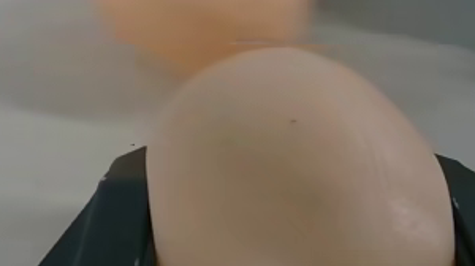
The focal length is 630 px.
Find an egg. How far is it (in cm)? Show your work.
Location: (301, 200)
Endpoints: (159, 262), (454, 237)
Apparent size = √((454 − 159)² + (262 − 237)²) = 296 px
Real size ≈ 3.3 cm
Depth = focal length × real size / apparent size = 630 × 3.3 / 296 = 7.0 cm
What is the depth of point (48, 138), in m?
0.119
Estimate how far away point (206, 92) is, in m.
0.078
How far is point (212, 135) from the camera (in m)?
0.072
